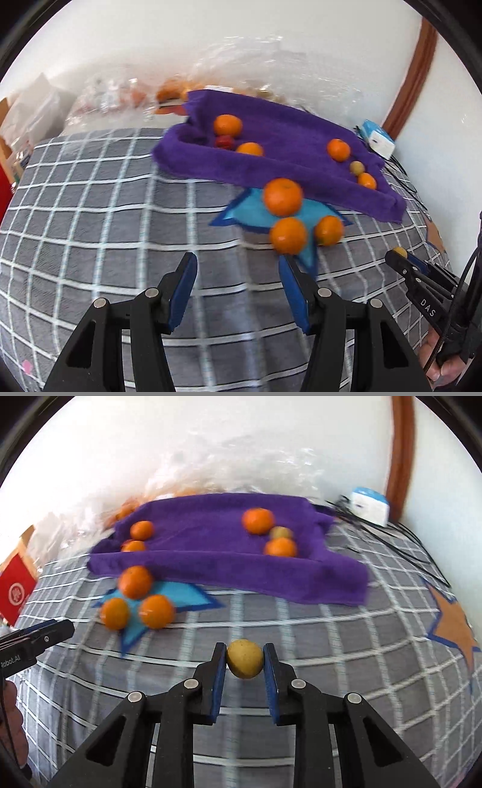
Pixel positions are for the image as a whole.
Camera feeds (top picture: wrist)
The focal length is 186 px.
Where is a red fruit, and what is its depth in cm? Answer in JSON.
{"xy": [224, 140], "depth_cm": 21.6}
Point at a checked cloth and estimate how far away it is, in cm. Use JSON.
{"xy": [90, 211], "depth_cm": 14.3}
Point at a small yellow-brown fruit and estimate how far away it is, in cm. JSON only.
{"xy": [356, 166], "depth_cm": 26.0}
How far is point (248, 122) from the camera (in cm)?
29.4
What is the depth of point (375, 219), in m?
0.222
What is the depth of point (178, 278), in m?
0.084
